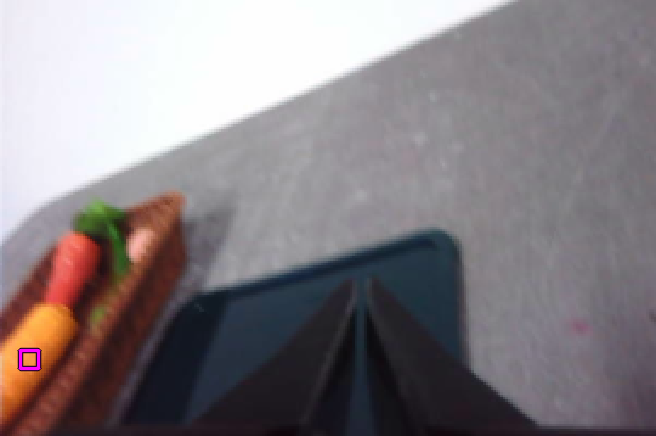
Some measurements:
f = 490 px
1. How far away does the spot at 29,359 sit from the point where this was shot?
429mm
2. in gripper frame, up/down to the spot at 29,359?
235mm down
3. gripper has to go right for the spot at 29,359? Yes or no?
No
